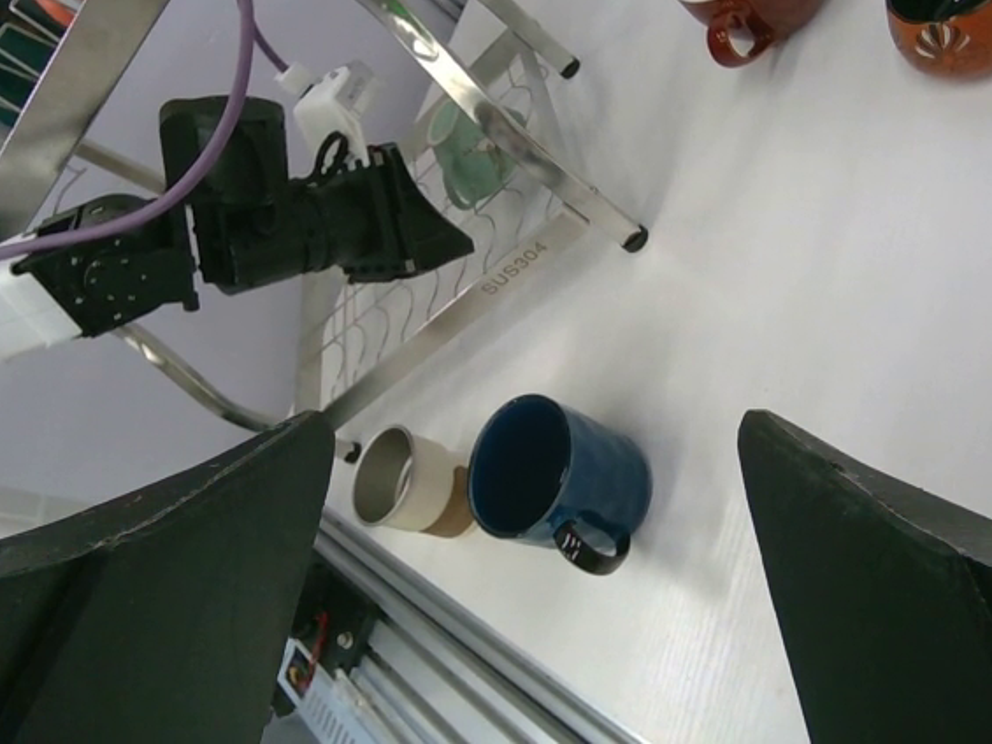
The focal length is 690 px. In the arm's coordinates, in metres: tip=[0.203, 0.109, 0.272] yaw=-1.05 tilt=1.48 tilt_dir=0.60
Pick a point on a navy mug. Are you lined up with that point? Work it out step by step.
Navy mug: pixel (522, 471)
Where the gripper would land if lowered straight down: (926, 602)
Offset right in the picture ≈ -0.218 m
Offset up in the picture ≈ 0.109 m
Picture right, in the arm's axes = (cos(yaw), sin(yaw)) = (cos(-1.05), sin(-1.05)) = (0.498, -0.867)
Picture up, in the arm's axes = (-sin(yaw), cos(yaw)) = (0.867, 0.498)
Move = offset right * picture right + offset up * picture up = -0.218 * (0.498, -0.867) + 0.109 * (0.867, 0.498) = (-0.014, 0.243) m
Goal = tip + move = (0.203, 0.109) + (-0.014, 0.243) = (0.189, 0.352) m
Distance to move = sqrt((-0.014)^2 + 0.243^2) = 0.243 m
Lined up (within 0.02 m)? 0.243 >= 0.02, so no
